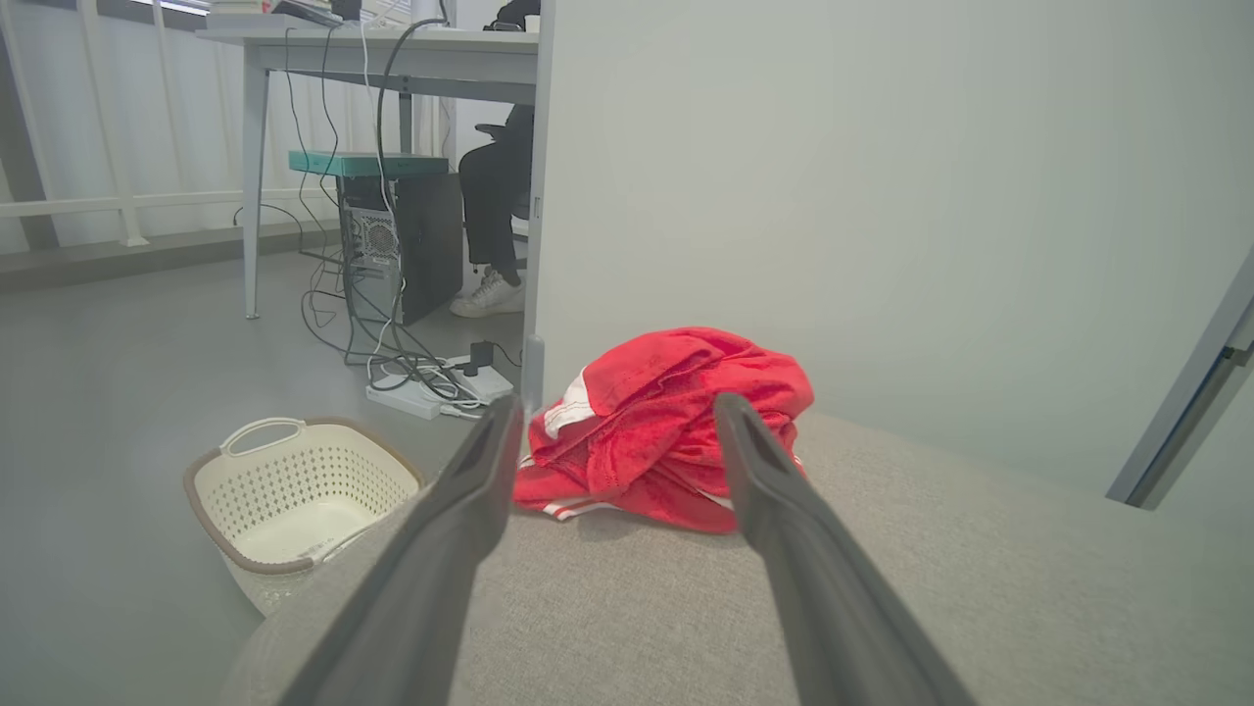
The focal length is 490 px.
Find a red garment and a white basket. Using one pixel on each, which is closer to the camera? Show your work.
Red garment: pixel (665, 421), depth ~ 28.5 cm
White basket: pixel (305, 476), depth ~ 73.6 cm
Compare the depths: 28.5 < 73.6
Closer: red garment
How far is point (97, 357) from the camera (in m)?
1.127
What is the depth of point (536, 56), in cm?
77.4
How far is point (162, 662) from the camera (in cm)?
51.1
